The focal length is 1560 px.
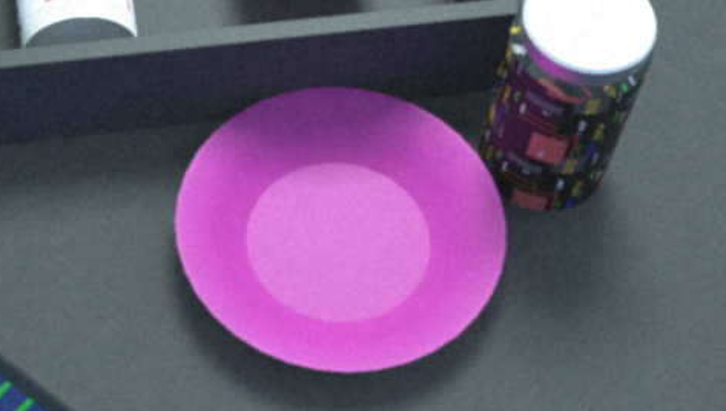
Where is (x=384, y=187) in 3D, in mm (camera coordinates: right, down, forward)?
(12, -10, 905)

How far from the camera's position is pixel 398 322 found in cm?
85.5

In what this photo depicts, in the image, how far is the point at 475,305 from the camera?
0.847 metres

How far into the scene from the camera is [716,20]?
998mm

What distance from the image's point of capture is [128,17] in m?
0.892

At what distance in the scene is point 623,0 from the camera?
82.1 cm

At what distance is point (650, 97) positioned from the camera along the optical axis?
96.2 centimetres

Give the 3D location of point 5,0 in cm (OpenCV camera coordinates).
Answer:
(-22.0, -12.7, 95.3)

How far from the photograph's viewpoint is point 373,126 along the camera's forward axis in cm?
91.4

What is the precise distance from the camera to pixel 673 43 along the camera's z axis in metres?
0.985

